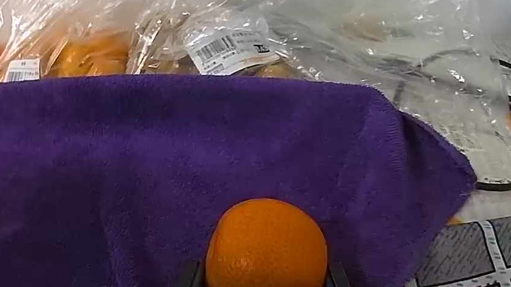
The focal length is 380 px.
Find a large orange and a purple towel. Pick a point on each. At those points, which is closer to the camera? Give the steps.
Large orange: pixel (267, 249), depth: about 10.3 cm
Purple towel: pixel (71, 194), depth: about 19.1 cm
Compare the depths: 10.3 < 19.1
Answer: large orange
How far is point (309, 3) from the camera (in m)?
0.24
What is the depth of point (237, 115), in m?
0.20
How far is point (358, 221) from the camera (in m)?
0.14
